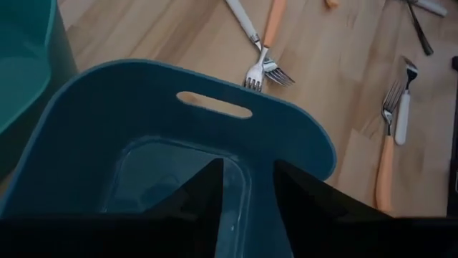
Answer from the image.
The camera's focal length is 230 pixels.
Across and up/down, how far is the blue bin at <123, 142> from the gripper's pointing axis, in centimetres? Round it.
12 centimeters to the left, 3 centimeters down.
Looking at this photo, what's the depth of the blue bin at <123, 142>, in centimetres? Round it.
Approximately 23 centimeters.
